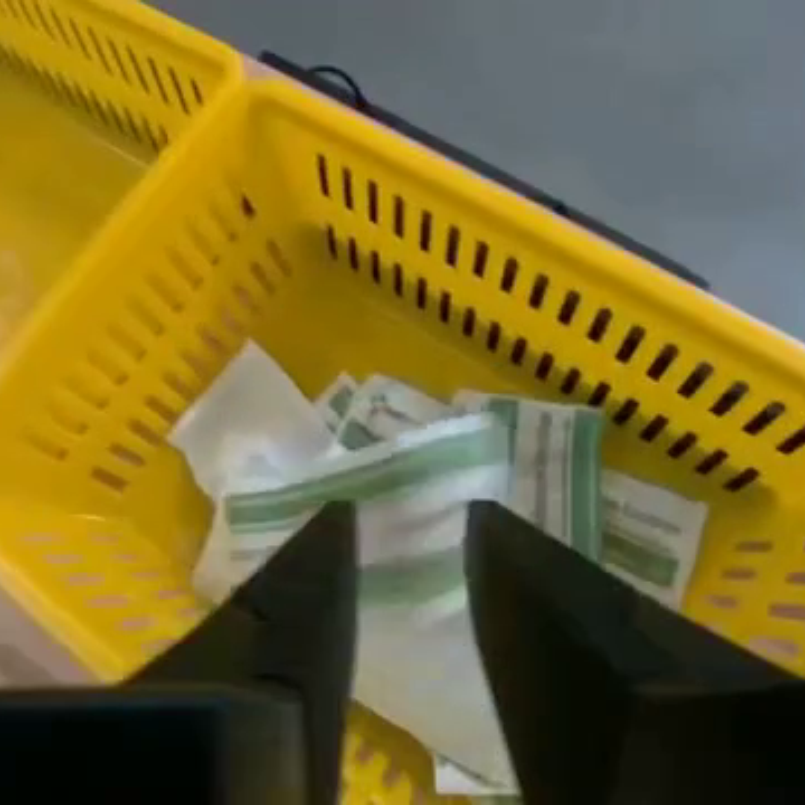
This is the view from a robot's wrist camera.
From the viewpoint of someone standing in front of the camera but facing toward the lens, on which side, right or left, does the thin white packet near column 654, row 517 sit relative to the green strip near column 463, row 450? left
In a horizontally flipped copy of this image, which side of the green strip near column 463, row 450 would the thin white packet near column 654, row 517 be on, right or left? left
